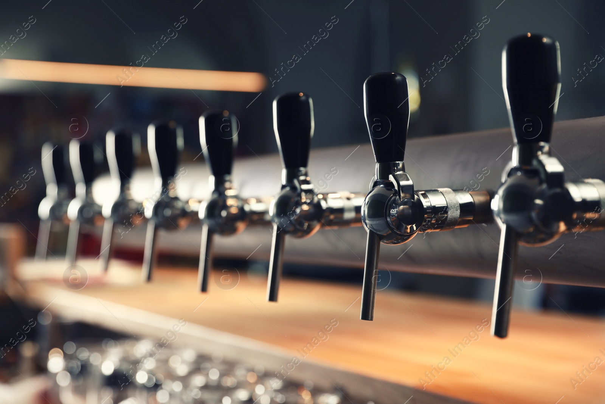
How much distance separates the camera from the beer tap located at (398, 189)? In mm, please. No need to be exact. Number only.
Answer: 808
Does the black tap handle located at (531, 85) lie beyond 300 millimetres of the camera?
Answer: yes
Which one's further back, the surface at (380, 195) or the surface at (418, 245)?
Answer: surface at (418, 245)
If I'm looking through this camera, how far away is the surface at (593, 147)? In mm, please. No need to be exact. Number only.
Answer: 788
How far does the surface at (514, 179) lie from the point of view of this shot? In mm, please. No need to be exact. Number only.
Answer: 720
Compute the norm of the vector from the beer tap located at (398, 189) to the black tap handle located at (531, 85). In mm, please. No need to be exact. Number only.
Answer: 151
